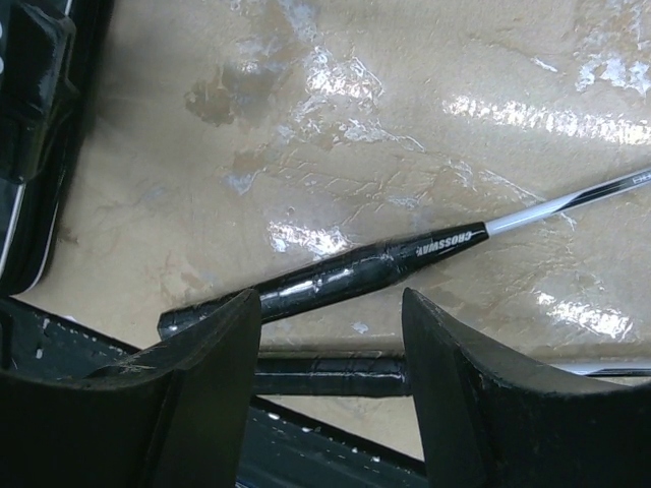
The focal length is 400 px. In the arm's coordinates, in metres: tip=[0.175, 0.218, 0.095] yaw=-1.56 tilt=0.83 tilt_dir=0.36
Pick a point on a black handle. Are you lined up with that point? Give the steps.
Black handle: at (364, 269)
Where the gripper would land if lowered straight down: (372, 272)
Offset right in the picture ≈ -0.005 m
Offset up in the picture ≈ 0.001 m
Picture right, in the arm's axes = (cos(yaw), sin(yaw)) = (cos(-1.56), sin(-1.56)) = (0.011, -1.000)
Picture up, in the arm's axes = (-sin(yaw), cos(yaw)) = (1.000, 0.011)
Move = offset right × picture right + offset up × picture up = -0.005 × (0.011, -1.000) + 0.001 × (1.000, 0.011) = (0.001, 0.005) m
New position = tip + move = (0.175, 0.218) + (0.001, 0.005) = (0.176, 0.223) m
Distance to move = √(0.001² + 0.005²) = 0.005 m
Lined up (within 0.02 m)? 0.005 < 0.02, so yes
